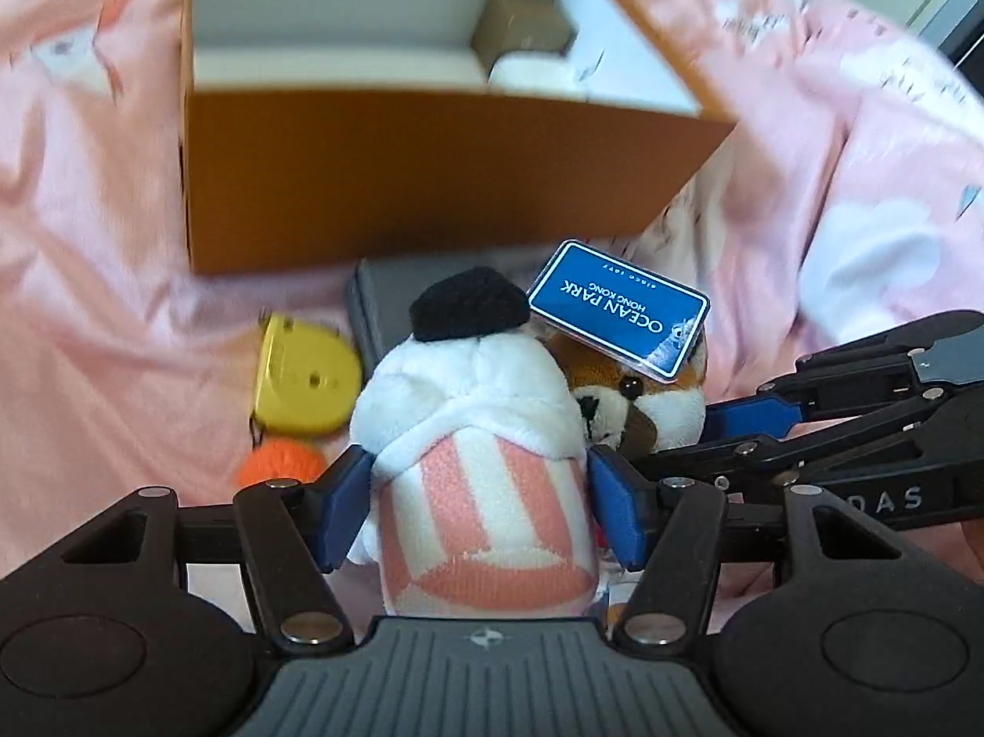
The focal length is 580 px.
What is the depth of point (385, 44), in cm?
42.2
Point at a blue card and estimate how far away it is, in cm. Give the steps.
Location: (646, 320)
Edge pixels: (544, 269), (694, 344)
Size in the image = sqrt((694 - 544)^2 + (344 - 269)^2) = 168 px
Actual size ≈ 6.2 cm
Distance from the camera = focal length * actual size / size in the image = 580 * 6.2 / 168 = 21.4 cm
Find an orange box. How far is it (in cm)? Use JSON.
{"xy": [346, 126], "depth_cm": 22.1}
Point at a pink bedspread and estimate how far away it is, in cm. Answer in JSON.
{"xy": [45, 362], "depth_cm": 20.9}
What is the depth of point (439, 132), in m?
0.245
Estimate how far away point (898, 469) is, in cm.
11.8
